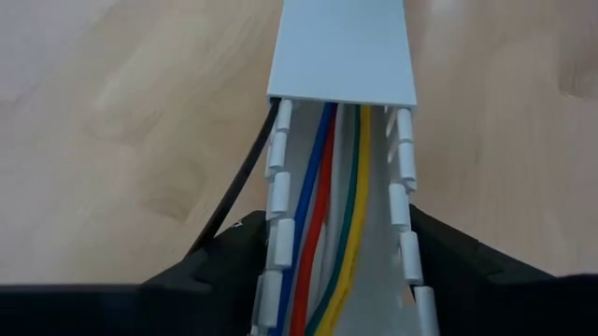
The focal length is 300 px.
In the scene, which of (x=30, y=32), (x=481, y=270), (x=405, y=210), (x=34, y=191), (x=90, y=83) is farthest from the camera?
(x=30, y=32)

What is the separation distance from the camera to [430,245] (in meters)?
0.080

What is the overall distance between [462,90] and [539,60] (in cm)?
6.6

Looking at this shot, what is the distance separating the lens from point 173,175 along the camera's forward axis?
0.156 meters

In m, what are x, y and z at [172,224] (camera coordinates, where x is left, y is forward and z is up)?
(0.062, 0.144, -0.026)

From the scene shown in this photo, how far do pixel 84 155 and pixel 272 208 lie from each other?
135 millimetres

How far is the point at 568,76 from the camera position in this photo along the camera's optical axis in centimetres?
19.6

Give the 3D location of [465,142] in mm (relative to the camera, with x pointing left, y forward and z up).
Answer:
(-93, 170, 16)

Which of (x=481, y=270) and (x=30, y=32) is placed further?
(x=30, y=32)

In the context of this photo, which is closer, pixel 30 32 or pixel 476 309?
pixel 476 309

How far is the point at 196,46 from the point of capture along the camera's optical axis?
0.202 metres

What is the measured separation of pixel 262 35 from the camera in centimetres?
20.8

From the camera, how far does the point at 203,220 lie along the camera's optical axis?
146 millimetres

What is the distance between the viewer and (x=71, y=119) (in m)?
0.172

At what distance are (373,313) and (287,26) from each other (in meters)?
0.116

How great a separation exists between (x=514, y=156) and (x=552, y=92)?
62 millimetres

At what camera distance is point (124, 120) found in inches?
6.77
